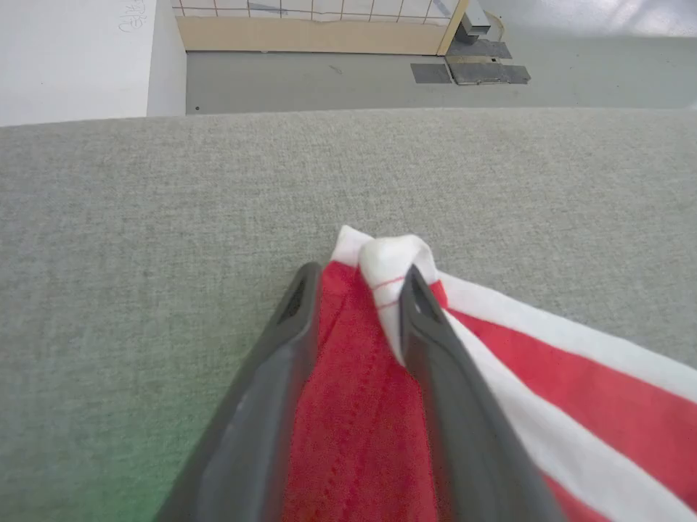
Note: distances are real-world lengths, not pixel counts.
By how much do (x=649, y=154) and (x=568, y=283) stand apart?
0.325ft

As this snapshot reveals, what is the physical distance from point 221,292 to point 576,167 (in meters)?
0.155

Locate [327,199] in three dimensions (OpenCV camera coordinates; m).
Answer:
(-0.009, -0.025, 0.144)

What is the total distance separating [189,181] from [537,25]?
0.909 m

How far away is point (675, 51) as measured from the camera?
2.656 ft

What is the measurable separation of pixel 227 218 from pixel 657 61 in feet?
3.598

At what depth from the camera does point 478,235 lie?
127 millimetres

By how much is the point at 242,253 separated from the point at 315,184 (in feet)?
0.137

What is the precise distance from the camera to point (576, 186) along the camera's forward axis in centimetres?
14.6

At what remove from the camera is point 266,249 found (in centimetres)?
13.4

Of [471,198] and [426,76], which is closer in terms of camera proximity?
[471,198]

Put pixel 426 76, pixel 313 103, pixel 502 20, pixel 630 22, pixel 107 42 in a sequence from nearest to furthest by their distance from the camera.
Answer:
pixel 107 42
pixel 313 103
pixel 426 76
pixel 502 20
pixel 630 22

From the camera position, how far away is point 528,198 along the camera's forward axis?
0.456 feet

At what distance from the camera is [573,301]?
0.121m

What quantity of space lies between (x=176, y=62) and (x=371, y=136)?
482 millimetres

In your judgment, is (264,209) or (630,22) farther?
(630,22)

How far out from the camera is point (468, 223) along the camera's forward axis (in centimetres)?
12.9

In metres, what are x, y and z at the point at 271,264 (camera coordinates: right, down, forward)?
(-0.029, 0.001, 0.130)

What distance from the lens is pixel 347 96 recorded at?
59.3 centimetres

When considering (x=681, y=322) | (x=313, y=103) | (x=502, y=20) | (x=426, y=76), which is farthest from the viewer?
(x=502, y=20)

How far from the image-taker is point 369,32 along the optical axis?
588mm

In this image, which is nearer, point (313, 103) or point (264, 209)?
point (264, 209)

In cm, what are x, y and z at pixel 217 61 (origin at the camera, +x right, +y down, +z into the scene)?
(-22.0, -33.6, 57.4)
